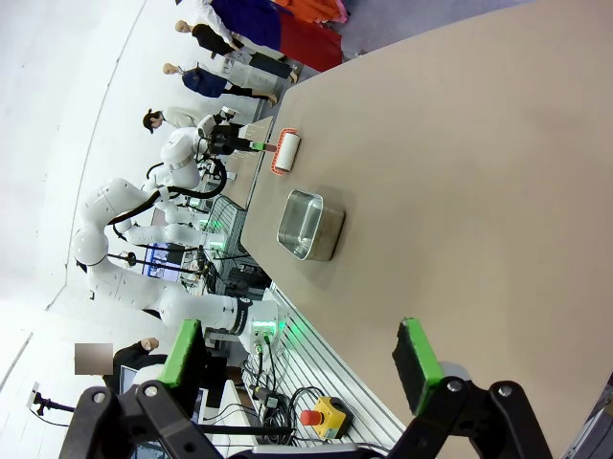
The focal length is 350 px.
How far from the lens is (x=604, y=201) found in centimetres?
23.9

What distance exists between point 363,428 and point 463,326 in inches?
17.12

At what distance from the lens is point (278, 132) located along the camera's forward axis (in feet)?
3.808

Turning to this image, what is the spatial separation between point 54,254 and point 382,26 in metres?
4.922

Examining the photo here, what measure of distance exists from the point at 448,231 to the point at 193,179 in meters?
0.855

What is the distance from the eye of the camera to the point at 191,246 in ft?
7.043

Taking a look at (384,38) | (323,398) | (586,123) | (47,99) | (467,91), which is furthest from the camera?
(47,99)

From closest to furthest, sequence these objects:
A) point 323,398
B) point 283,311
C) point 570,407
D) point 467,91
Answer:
point 570,407 → point 467,91 → point 323,398 → point 283,311

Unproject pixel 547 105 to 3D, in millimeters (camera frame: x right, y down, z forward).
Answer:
(273, -150, 310)

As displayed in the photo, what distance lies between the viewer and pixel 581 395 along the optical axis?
21.7 cm

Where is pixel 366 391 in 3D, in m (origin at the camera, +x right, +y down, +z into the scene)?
(0.127, 0.338, 0.698)

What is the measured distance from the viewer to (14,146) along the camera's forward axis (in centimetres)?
336.7

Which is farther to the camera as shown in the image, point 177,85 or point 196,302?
point 177,85

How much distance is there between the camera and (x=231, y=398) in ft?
4.176

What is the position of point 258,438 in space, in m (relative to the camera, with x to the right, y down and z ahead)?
(-0.166, 0.674, 1.017)

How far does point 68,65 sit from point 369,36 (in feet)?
12.616

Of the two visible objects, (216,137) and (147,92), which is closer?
(216,137)

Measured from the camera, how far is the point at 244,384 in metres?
1.345

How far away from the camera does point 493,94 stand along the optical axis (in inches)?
15.20

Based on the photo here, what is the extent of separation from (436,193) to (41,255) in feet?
17.018

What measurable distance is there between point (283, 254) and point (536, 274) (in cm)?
64.4

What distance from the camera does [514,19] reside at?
356mm

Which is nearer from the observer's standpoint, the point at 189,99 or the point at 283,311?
the point at 283,311
